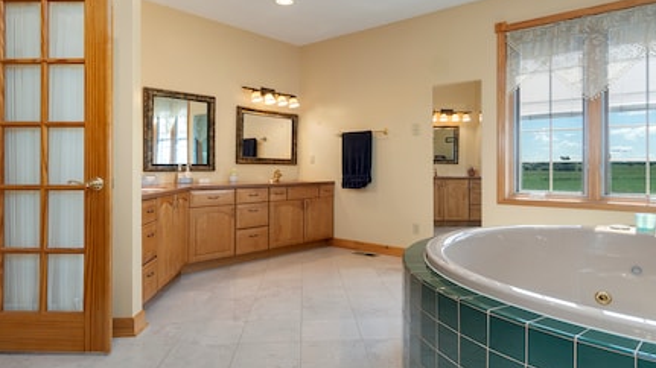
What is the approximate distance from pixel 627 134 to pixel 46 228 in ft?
13.1

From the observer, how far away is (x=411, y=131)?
408cm

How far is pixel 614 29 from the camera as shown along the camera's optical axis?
2.86 metres

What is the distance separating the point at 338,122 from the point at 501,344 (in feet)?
12.6

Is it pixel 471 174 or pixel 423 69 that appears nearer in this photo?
pixel 423 69

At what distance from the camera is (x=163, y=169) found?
3759 mm

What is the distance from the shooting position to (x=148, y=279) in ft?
8.61

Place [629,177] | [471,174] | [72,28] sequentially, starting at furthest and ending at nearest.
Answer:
[471,174] > [629,177] > [72,28]

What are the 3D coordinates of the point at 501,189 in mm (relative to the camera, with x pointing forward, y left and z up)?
(3418, -1578, -42)

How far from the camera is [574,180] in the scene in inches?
125

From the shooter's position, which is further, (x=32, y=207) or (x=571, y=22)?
(x=571, y=22)

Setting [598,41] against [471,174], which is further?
[471,174]

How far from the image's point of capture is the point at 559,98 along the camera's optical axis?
320cm

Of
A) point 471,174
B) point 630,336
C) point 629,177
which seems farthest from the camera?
point 471,174

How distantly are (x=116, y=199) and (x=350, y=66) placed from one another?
3124 mm

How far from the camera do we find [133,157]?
2.25 m

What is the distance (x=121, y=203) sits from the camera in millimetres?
2226

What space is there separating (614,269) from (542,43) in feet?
6.63

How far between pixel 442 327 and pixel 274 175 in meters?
3.59

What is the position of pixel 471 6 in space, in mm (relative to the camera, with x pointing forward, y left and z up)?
(3573, -1383, 1712)

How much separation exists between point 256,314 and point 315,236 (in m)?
2.02

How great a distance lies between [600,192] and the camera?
9.86ft

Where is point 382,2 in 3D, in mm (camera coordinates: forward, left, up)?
(3589, -532, 1752)
